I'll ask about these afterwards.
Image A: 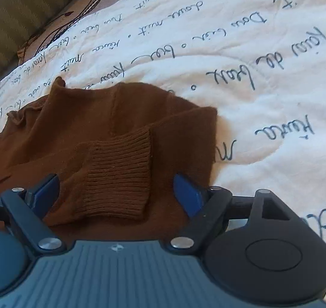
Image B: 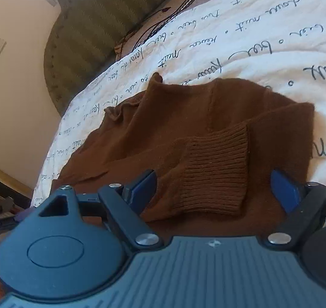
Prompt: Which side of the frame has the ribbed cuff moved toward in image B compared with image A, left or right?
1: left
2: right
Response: 2: right

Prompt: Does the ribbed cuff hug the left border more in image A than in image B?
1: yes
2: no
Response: 1: yes

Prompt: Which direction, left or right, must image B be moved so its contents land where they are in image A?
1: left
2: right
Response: 1: left

